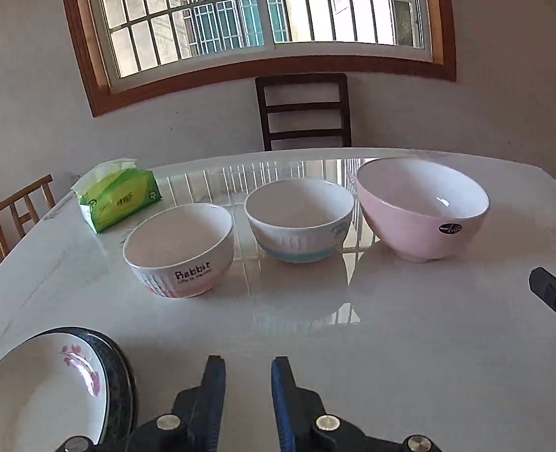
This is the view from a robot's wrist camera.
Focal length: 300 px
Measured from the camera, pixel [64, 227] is 489 millimeters away.
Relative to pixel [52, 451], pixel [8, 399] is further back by 24 millimeters.
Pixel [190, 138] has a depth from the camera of 1154 millimeters.
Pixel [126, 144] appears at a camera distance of 1148 millimeters.
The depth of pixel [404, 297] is 264 millimeters.
